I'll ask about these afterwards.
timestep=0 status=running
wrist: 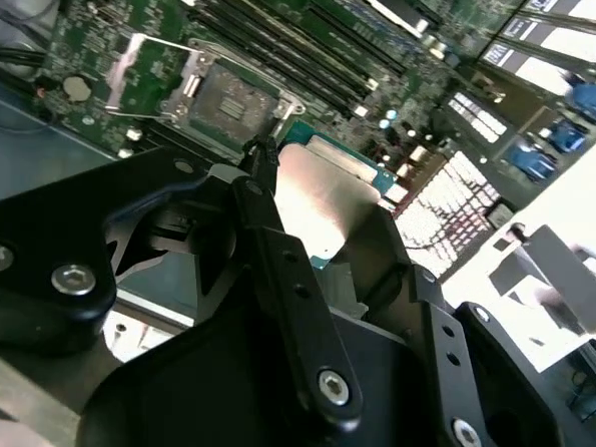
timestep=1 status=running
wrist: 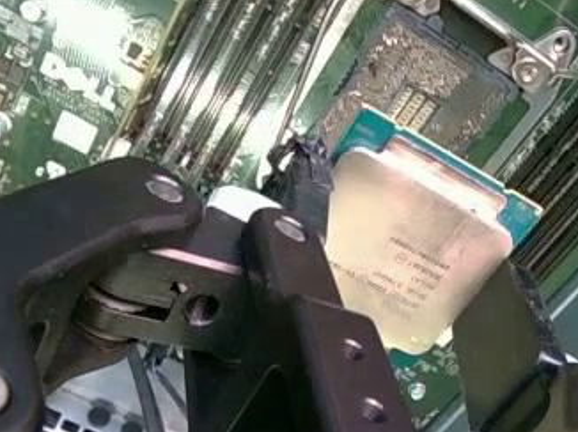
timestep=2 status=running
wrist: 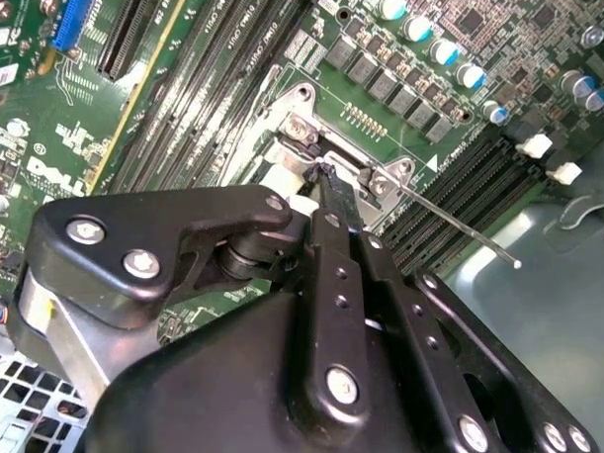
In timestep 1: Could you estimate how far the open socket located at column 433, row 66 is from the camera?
233 millimetres.
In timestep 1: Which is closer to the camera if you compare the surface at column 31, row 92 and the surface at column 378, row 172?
The surface at column 378, row 172.
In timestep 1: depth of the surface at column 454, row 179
146 millimetres.
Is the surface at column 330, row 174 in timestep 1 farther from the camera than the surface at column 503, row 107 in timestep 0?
No.
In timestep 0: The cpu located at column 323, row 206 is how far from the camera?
157 millimetres.
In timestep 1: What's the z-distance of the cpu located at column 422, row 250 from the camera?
151 millimetres.
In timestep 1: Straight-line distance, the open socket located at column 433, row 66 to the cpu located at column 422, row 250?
101 millimetres.
